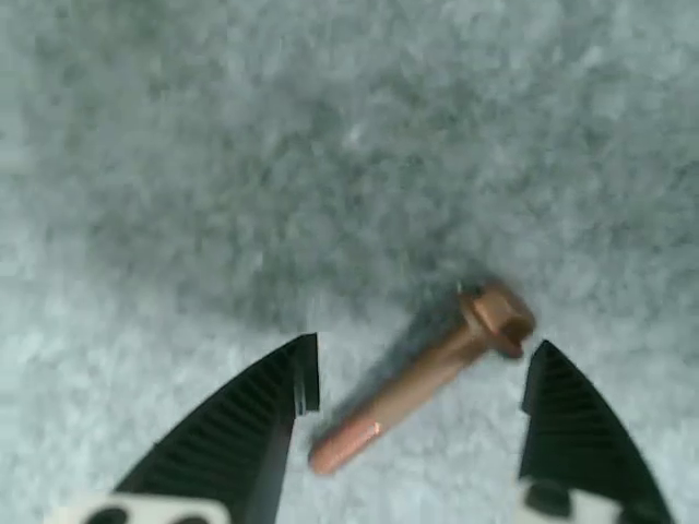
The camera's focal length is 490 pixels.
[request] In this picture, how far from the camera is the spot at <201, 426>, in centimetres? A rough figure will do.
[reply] 9 centimetres
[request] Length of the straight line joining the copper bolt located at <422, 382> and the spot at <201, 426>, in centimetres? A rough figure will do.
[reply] 6 centimetres
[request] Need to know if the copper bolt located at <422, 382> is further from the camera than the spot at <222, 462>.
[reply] Yes
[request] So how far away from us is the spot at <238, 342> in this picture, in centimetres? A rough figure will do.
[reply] 14 centimetres
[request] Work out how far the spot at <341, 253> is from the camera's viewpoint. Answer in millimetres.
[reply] 127 millimetres
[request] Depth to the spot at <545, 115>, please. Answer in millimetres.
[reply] 111 millimetres
